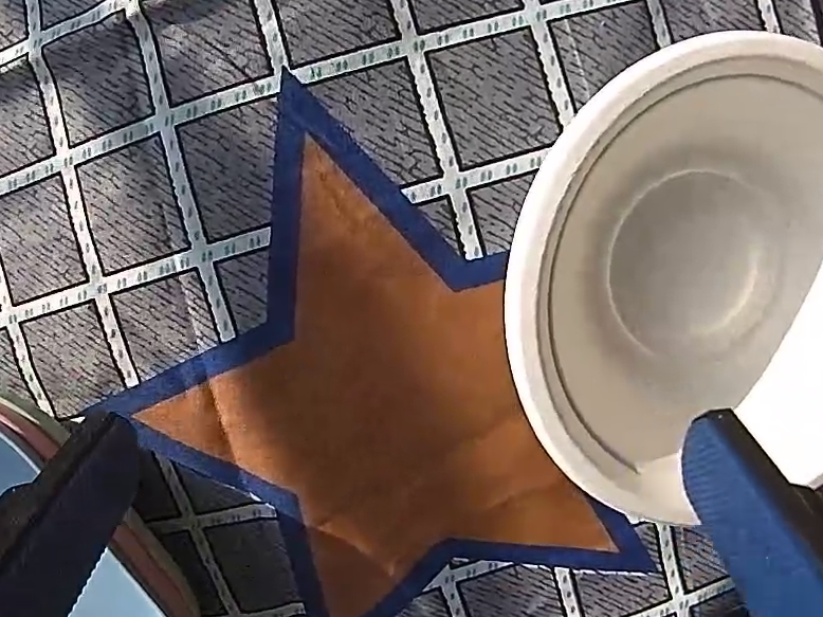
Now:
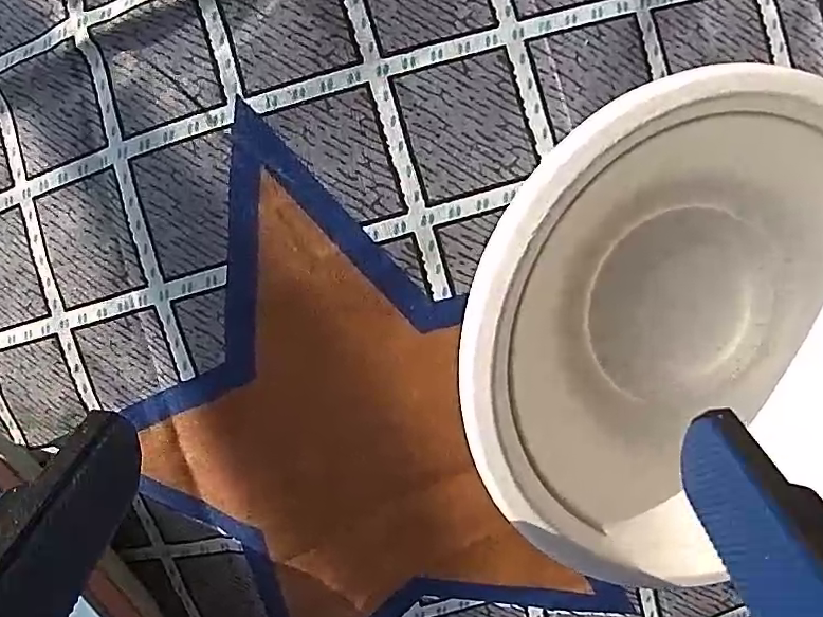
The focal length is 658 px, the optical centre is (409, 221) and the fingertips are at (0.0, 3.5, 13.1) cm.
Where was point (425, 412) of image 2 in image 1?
[456, 370]
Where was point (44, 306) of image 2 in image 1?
[82, 272]
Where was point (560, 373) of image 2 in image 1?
[590, 326]
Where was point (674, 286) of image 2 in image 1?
[687, 248]
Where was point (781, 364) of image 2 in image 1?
[783, 326]
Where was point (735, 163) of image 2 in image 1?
[742, 127]
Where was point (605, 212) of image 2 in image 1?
[625, 173]
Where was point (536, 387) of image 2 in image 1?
[571, 338]
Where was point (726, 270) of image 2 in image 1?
[733, 233]
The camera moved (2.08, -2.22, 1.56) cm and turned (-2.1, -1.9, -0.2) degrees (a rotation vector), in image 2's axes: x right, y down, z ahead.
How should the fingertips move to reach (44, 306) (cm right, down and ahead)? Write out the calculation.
Match in image 1: (82, 272)
Lens distortion: too large to triangulate
Depth by eye ≈ 22.9 cm
Right of the camera ≈ -14.4 cm
Down from the camera ≈ 3.3 cm
Offset = (right, down, depth) - fingertips = (-14.4, 3.3, 22.9) - (0.0, 3.5, 13.1) = (-14.4, -0.2, 9.8) cm
Between the fingers? no
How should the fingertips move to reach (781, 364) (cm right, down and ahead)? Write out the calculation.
Match in image 1: (783, 326)
Lens distortion: too large to triangulate
Depth by eye ≈ 20.9 cm
Right of the camera ≈ 13.6 cm
Down from the camera ≈ 5.2 cm
Offset = (right, down, depth) - fingertips = (13.6, 5.2, 20.9) - (0.0, 3.5, 13.1) = (13.6, 1.7, 7.8) cm
Between the fingers? no
